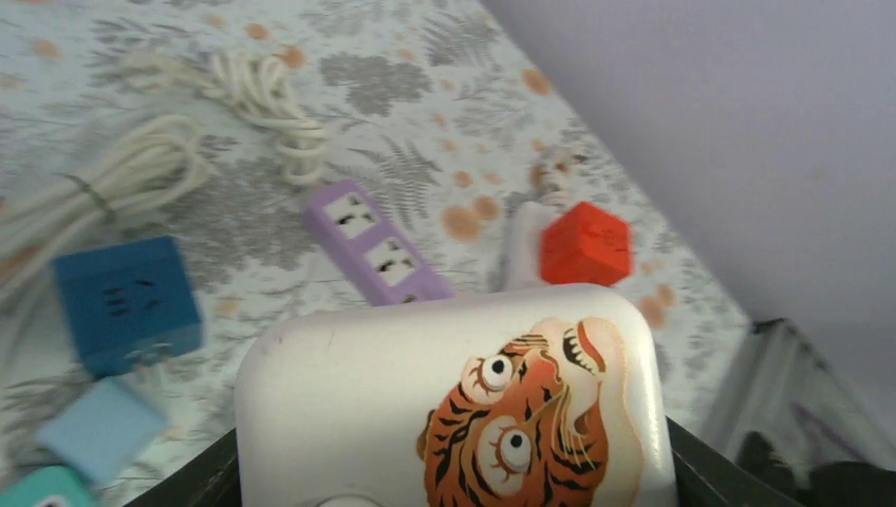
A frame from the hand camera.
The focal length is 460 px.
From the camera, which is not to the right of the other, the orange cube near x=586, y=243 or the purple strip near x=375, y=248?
the purple strip
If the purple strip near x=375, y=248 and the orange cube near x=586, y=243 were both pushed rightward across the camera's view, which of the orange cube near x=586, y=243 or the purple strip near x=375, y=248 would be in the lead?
the orange cube
